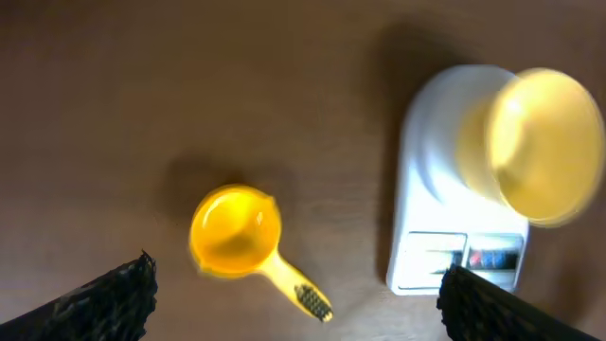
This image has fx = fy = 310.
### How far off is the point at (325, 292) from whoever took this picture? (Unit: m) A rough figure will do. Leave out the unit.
0.28

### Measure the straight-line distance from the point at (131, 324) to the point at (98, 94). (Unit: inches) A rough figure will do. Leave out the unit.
8

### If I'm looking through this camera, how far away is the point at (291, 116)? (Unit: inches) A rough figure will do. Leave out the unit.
11

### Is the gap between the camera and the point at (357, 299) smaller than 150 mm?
No

